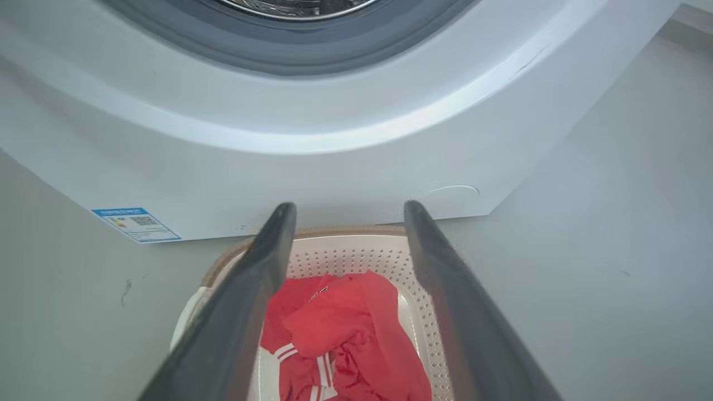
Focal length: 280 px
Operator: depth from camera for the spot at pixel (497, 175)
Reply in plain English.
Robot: About 38.4 centimetres from the camera.
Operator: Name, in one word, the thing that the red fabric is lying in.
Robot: Basket
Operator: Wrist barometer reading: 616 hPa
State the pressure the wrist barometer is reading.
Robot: The wrist barometer reads 616 hPa.
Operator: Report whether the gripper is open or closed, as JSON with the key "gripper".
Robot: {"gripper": "open"}
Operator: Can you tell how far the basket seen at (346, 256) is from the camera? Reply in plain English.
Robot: About 38.8 centimetres.
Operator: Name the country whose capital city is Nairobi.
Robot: Kenya
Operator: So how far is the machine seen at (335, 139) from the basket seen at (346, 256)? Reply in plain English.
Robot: Straight line: 16.9 centimetres.
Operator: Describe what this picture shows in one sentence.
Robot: Two gripper fingers reach over a pale perforated basket holding red fabric with white stripes, in front of a white machine with a round door, on a grey floor.
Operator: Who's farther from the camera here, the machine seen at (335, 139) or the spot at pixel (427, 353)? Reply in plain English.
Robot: That would be the spot at pixel (427, 353).
